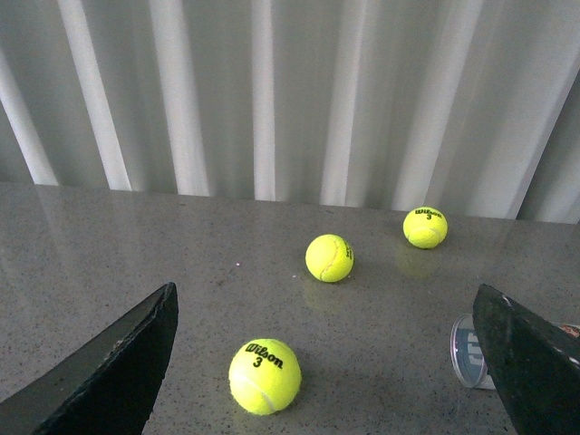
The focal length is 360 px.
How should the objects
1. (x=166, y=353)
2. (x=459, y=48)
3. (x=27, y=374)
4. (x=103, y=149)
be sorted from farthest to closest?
(x=103, y=149)
(x=459, y=48)
(x=27, y=374)
(x=166, y=353)

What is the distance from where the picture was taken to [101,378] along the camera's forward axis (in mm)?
66

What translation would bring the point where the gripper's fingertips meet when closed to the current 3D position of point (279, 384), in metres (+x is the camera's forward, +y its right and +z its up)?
(0.220, -0.018, -0.123)

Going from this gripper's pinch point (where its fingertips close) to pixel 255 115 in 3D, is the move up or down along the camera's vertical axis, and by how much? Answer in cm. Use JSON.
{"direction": "up", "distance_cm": 20.7}

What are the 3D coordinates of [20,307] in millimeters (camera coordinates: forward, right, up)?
(443, -333, -105)

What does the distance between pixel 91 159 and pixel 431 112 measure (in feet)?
2.126

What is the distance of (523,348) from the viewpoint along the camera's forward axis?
81 millimetres

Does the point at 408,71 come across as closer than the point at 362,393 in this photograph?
No

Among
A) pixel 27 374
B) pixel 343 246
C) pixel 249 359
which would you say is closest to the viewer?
pixel 249 359

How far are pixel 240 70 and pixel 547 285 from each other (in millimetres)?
589

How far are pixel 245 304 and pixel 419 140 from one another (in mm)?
413

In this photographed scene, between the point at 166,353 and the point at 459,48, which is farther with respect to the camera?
the point at 459,48

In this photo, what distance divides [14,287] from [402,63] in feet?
2.134

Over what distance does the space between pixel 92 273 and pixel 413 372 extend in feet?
1.431

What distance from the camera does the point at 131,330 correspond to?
0.077 meters

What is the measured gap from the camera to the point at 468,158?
65.7 cm

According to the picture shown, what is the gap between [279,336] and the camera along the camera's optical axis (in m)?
0.425

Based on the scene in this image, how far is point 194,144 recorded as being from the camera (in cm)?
66.0

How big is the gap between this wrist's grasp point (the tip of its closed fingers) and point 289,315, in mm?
366

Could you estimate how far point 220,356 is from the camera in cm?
39.6

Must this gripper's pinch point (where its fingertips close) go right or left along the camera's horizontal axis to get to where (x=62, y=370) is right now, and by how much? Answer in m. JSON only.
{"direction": "left", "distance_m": 0.051}

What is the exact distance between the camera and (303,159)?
682 millimetres

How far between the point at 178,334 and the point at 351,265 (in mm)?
239

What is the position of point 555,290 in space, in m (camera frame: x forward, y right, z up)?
(0.529, 0.392, -0.100)

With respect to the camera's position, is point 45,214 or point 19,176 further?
point 19,176

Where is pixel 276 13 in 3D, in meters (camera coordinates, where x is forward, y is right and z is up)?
(0.528, -0.019, 0.308)

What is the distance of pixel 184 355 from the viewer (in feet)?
1.296
